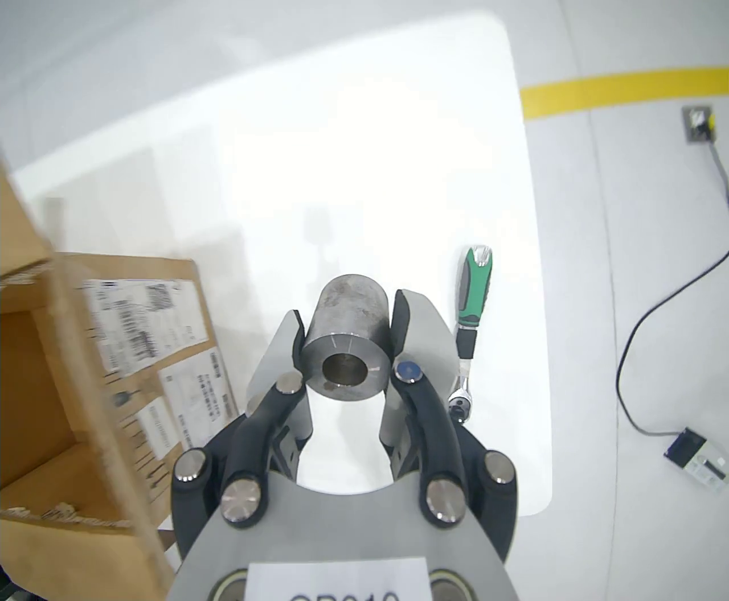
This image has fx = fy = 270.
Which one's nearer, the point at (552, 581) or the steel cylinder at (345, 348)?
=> the steel cylinder at (345, 348)
